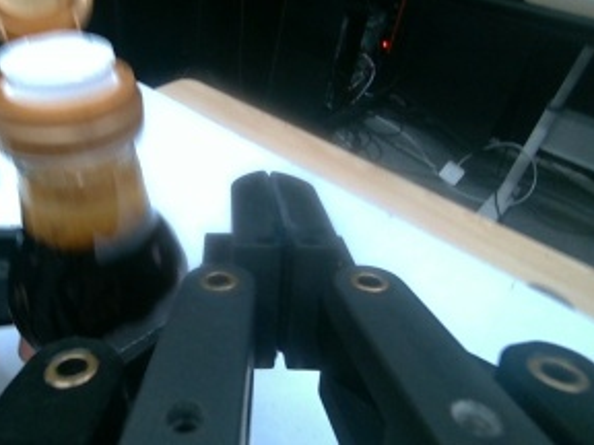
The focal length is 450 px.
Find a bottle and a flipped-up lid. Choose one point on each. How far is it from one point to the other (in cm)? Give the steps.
Bottle: at (97, 264), depth ≈ 13.5 cm
Flipped-up lid: at (46, 5), depth ≈ 12.3 cm
Difference in the image plane ≈ 7.4 cm
Depth difference = 13.5 - 12.3 = 1.2 cm
Distance = sqrt(difference in the image plane^2 + depth difference^2) = sqrt(7.4^2 + 1.2^2) = 7.5 cm
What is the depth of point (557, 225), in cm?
149.1
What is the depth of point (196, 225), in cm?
41.5
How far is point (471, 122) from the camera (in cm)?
163.4
